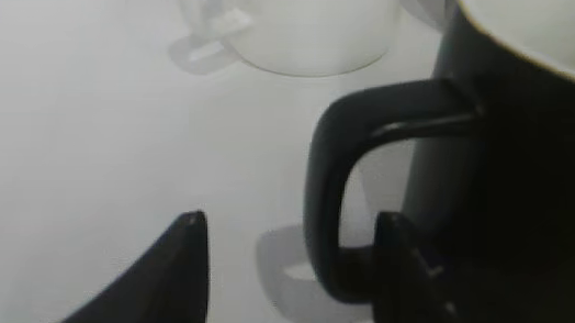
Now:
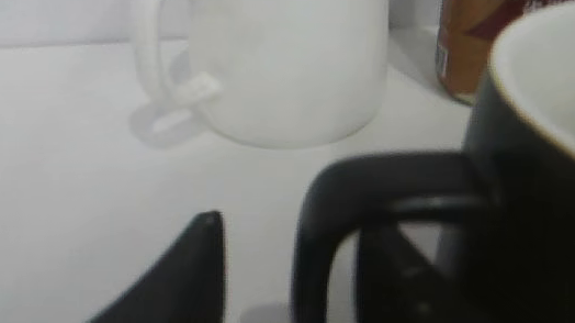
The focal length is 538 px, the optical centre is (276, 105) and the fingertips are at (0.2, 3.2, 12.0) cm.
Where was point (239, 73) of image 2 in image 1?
[267, 8]
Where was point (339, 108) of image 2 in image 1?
[355, 41]
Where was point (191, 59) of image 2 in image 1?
out of view
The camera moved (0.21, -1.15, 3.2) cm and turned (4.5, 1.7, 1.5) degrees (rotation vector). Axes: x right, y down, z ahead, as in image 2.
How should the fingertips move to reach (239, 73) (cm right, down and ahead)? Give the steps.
Same point in image 1: (267, 8)
Lens distortion: small
With the camera's turn undone = (267, 8) rotated by (-4.5, -1.7, -1.5) degrees = (249, 52)
Parallax in y = 52 − 73 = -21 px
Pixels from centre = 52 − 105 = -53 px
Depth = (focal length × move down − pixels from centre × move ahead) / parallax = (538 × (-1.15) − (-53) × 3.2) / (-21) = (-618.7 − (-169.6)) / (-21) = -449.1 / (-21) = 21.4 cm
Right of the camera = (x − centre x) × depth / focal length = (239 − 276) × 21.4 / 538 = -1.5 cm
Down from the camera = (y − centre y) × depth / focal length = (73 − 105) × 21.4 / 538 = -1.3 cm
Offset = (right, down, depth) − fingertips = (-1.5, -1.3, 21.4) − (0.2, 3.2, 12.0) = (-1.7, -4.5, 9.4) cm
Between the fingers? no
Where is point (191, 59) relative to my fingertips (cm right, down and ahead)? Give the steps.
Same point in image 1: out of view, so can't triangulate
Estimated depth ≈ 23.1 cm
Right of the camera = (x − centre x) × depth / focal length = (191 − 276) × 23.1 / 538 = -3.6 cm
Down from the camera = (y − centre y) × depth / focal length = (59 − 105) × 23.1 / 538 = -2.0 cm
Offset = (right, down, depth) − fingertips = (-3.6, -2.0, 23.1) − (0.2, 3.2, 12.0) = (-3.8, -5.2, 11.1) cm
Between the fingers? no
